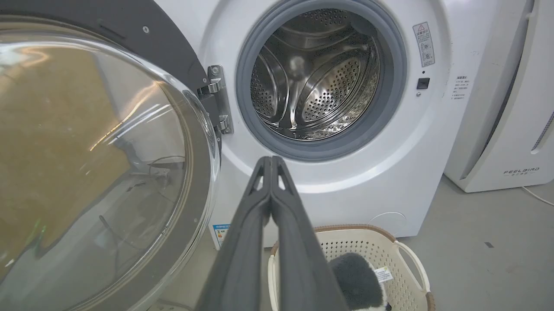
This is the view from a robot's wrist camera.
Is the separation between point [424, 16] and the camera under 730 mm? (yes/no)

Yes.

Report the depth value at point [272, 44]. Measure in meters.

Approximately 0.70 m.

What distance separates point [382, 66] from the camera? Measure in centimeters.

Looks like 42 cm.

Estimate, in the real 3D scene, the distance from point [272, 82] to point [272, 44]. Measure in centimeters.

Close to 13 cm.

